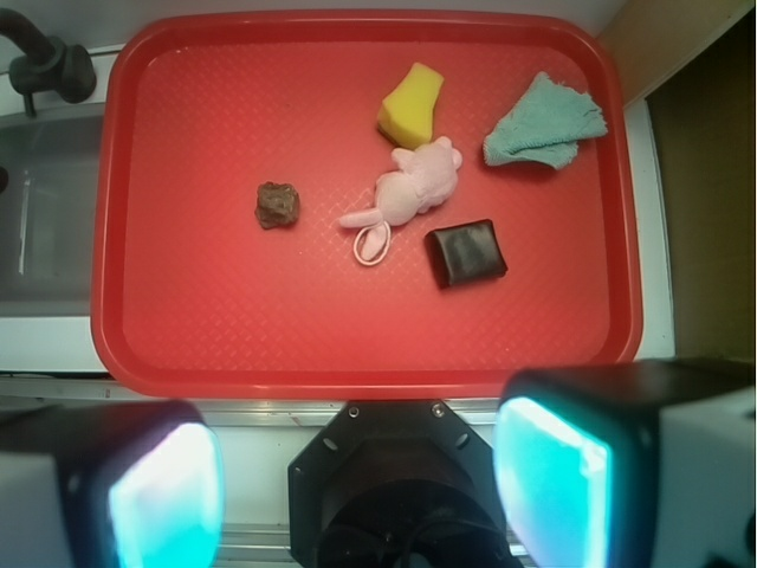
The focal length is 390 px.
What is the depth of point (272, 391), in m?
0.277
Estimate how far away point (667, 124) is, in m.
0.303
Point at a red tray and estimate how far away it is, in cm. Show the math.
Position in the image: (214, 321)
Edge pixels: (98, 205), (632, 205)
Size in pixels = 632 − 98 = 534 px
Physical size ≈ 40.7 cm
Distance = focal length × physical size / size in pixels = 390 × 40.7 / 534 = 29.7 cm
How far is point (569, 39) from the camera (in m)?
0.304
